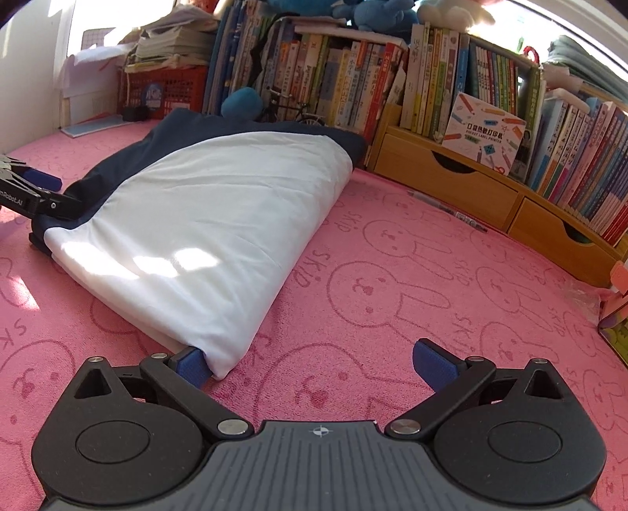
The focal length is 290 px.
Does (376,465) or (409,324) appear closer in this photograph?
(376,465)

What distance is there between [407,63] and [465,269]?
1.212 ft

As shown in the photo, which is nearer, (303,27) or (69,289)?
(69,289)

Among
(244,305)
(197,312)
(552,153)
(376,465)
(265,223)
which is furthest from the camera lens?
(552,153)

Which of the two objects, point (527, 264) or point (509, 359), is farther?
point (527, 264)

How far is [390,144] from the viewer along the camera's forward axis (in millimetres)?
421

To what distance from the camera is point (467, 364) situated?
0.09 meters

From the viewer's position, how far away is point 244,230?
0.18m

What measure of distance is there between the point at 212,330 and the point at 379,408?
9.7 cm

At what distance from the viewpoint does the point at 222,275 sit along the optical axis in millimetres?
153

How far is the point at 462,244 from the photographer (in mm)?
332

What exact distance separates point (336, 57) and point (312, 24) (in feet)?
0.27

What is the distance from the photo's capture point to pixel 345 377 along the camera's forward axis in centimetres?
15.9

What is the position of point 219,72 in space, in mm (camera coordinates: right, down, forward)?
(-198, -389, 458)

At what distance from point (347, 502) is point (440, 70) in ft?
1.78

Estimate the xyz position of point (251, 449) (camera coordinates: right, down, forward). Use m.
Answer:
(-0.013, 0.034, 0.048)

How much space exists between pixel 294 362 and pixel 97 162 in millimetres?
410

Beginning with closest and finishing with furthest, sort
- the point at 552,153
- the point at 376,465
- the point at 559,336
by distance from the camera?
the point at 376,465 < the point at 559,336 < the point at 552,153

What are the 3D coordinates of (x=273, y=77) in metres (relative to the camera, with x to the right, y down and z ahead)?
(-0.089, -0.363, 0.461)

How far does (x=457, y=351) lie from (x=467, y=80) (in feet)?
1.45

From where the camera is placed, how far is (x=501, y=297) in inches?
10.24

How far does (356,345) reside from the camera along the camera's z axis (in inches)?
7.07

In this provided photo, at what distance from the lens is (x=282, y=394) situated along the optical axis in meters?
0.14
